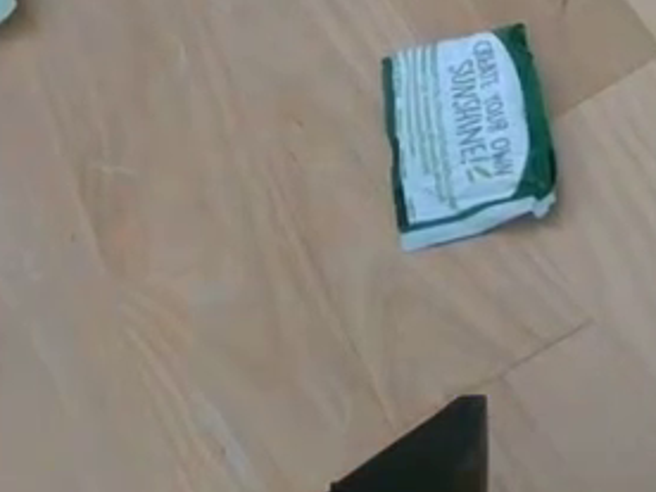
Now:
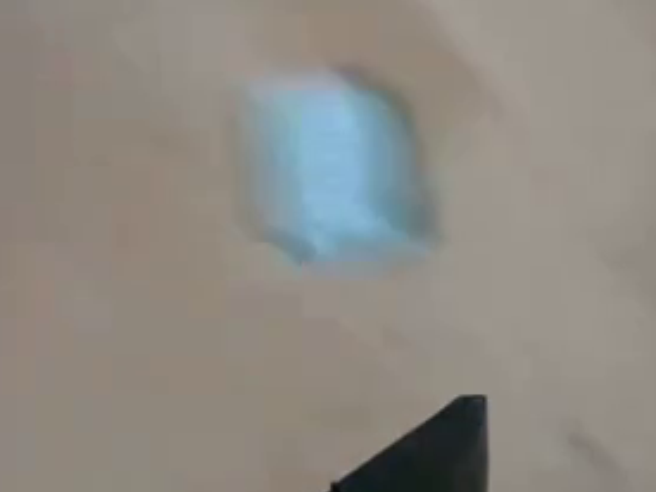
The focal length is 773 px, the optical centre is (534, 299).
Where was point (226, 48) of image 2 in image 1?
[375, 16]
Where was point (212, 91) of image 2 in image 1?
[357, 63]
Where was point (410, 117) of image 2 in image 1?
[570, 82]
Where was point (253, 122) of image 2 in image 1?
[396, 94]
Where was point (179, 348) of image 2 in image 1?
[302, 344]
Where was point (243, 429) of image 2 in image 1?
[361, 441]
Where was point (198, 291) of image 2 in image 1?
[326, 281]
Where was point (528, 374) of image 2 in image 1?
out of view
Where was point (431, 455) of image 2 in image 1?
on the gripper
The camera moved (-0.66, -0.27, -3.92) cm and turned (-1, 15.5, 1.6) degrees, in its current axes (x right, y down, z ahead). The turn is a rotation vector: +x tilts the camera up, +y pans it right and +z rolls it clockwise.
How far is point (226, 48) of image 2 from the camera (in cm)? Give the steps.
In image 1: (375, 16)
Lens distortion: small
With the camera's turn undone = (375, 16) rotated by (1, -15.5, -1.6) degrees = (127, -21)
Disparity in x = 127 - 226 = -99 px
Pixels from centre = 127 - 534 = -407 px
Depth = (focal length · move right - pixels from centre · move ahead) / disparity = (773 · (-0.66) - (-407) · (-3.92)) / (-99) = (-510.18 - 1595.44) / (-99) = -2105.62 / (-99) = 21.3 cm
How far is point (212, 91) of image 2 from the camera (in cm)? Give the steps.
In image 1: (357, 63)
Lens distortion: small
With the camera's turn undone = (357, 63) rotated by (1, -15.5, -1.6) degrees = (106, 30)
Disparity in x = 106 - 212 = -106 px
Pixels from centre = 106 - 534 = -428 px
Depth = (focal length · move right - pixels from centre · move ahead) / disparity = (773 · (-0.66) - (-428) · (-3.92)) / (-106) = (-510.18 - 1677.76) / (-106) = -2187.94 / (-106) = 20.6 cm
